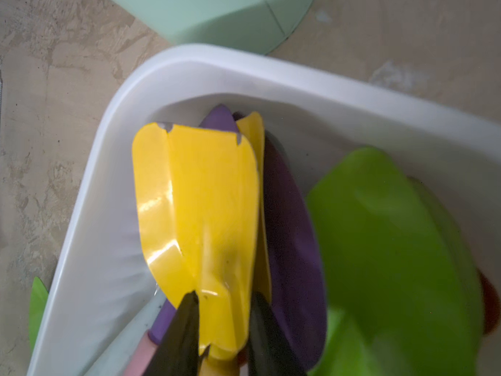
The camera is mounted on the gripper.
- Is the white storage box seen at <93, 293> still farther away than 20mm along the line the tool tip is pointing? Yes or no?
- yes
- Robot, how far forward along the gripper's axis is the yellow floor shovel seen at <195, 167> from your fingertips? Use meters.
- 0.014m
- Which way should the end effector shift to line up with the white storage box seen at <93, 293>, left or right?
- left
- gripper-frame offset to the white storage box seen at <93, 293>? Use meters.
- left by 0.075m; down by 0.037m; forward by 0.035m
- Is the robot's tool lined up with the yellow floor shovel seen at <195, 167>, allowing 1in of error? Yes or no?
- no
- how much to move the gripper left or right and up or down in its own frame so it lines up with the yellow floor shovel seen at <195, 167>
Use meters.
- left by 0.010m; up by 0.050m
